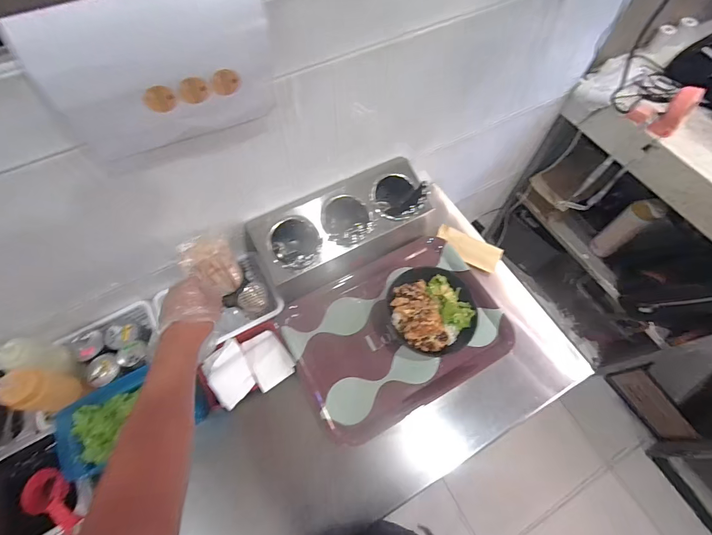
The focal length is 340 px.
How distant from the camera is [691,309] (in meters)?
1.015

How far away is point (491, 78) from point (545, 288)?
1270mm

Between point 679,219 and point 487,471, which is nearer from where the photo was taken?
point 679,219

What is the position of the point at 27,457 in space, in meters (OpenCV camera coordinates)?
(-0.608, 0.352, 0.637)

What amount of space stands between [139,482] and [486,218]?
4.881 feet

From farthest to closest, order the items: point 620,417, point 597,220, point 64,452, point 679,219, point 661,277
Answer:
point 620,417 > point 597,220 > point 661,277 > point 679,219 > point 64,452

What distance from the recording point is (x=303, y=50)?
496 millimetres

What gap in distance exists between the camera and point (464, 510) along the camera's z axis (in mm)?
1315

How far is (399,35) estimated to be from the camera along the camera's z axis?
0.584 metres

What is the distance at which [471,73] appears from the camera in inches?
28.76

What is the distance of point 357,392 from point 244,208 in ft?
1.401

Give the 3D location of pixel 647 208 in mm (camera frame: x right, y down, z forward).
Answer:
(868, -177, 1024)

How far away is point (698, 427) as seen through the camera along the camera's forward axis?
52.80 inches

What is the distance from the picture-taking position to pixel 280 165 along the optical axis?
625mm

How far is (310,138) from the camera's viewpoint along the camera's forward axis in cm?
61.3

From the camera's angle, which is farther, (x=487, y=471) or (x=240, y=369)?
(x=487, y=471)

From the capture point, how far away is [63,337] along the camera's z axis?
675 mm

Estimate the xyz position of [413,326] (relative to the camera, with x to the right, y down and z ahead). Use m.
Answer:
(0.111, 0.116, 0.671)

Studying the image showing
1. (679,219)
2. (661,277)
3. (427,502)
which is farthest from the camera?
(427,502)

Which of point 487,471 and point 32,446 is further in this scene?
point 487,471

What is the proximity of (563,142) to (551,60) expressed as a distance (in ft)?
1.189

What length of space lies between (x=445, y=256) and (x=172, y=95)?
0.622m

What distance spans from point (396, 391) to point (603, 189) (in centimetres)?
93.7
